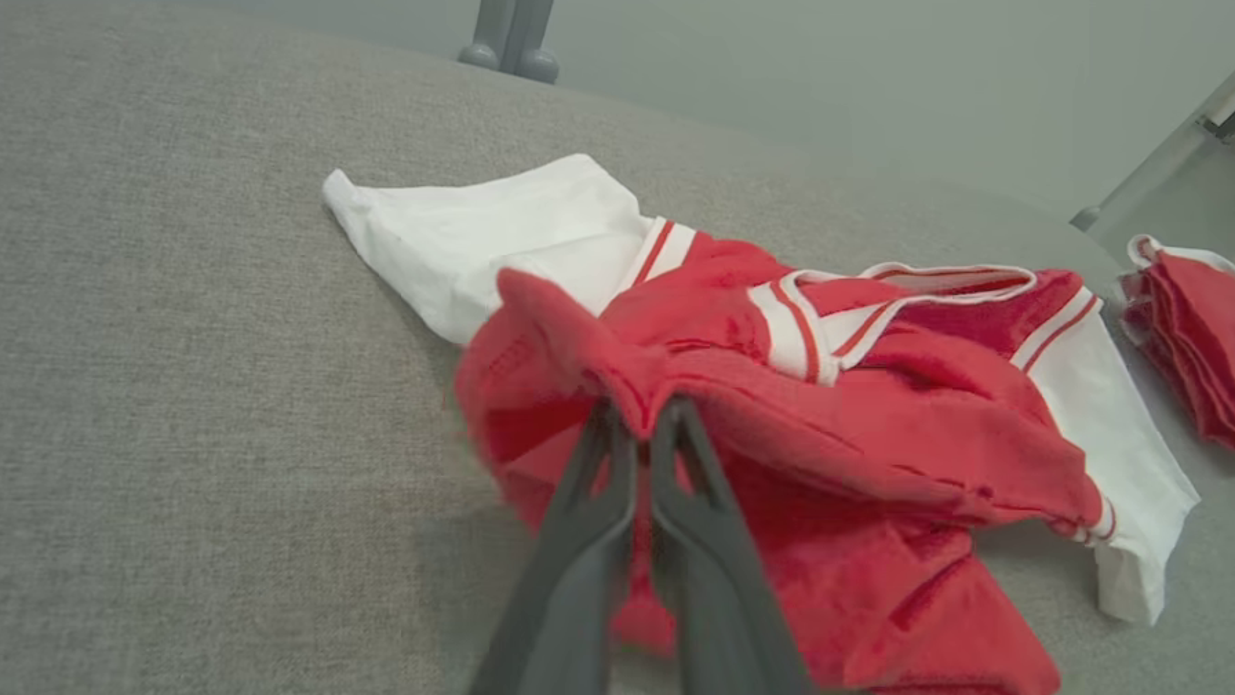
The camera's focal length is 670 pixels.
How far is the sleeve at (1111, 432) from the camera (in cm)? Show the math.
Physical size ≈ 12.8 cm
Edges: (1077, 323), (1164, 599)
Size in pixels = √((1164 − 1077)² + (599 − 323)²) = 289 px
Depth = focal length × physical size / size in pixels = 670 × 12.8 / 289 = 29.7 cm
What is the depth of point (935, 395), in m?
0.216
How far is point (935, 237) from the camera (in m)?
0.445
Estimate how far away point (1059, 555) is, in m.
0.285
